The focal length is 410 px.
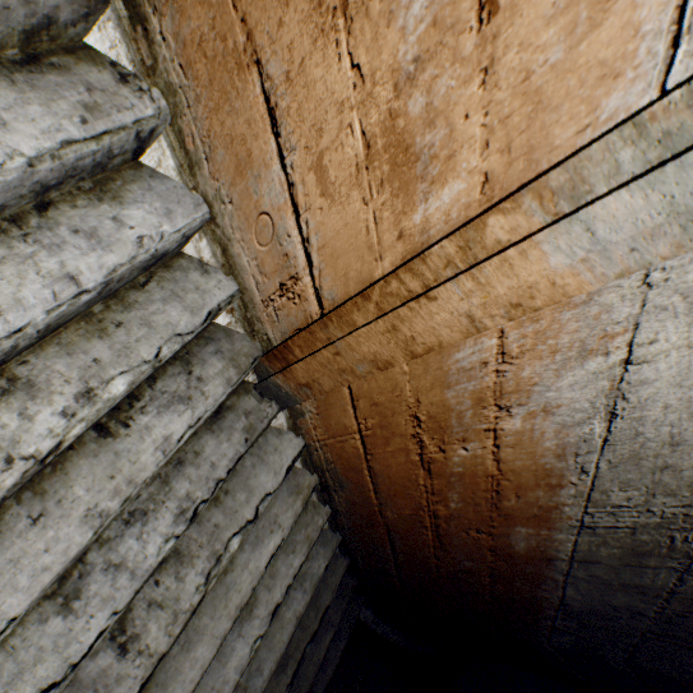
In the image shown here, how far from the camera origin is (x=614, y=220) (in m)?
0.75

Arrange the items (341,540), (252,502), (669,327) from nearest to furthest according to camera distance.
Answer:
(669,327), (252,502), (341,540)

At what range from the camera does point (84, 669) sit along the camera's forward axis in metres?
1.29

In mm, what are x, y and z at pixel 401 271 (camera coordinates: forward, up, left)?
(1062, 199, -140)

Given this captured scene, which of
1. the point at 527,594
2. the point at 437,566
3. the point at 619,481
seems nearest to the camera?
the point at 619,481

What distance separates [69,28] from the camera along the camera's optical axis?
933 mm

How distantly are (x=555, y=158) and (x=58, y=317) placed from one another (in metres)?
1.18

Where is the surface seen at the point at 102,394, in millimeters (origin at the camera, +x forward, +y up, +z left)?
(1111, -132, 681)

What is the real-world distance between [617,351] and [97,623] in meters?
1.62

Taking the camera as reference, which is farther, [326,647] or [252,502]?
[326,647]

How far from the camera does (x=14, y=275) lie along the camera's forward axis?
2.97ft

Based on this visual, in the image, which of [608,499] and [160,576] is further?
[160,576]

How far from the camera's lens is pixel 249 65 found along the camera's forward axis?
0.93 meters

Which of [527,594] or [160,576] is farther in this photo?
[527,594]

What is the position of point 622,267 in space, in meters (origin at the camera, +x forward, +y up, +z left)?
(0.82, 0.16, -0.53)

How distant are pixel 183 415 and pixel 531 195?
4.00 feet

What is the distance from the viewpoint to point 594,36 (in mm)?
644

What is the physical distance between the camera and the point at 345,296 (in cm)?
127

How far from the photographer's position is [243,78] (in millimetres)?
954

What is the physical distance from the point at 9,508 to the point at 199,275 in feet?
2.77

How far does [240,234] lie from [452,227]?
697 mm

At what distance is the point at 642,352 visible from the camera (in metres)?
0.95

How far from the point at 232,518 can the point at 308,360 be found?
2.52 ft
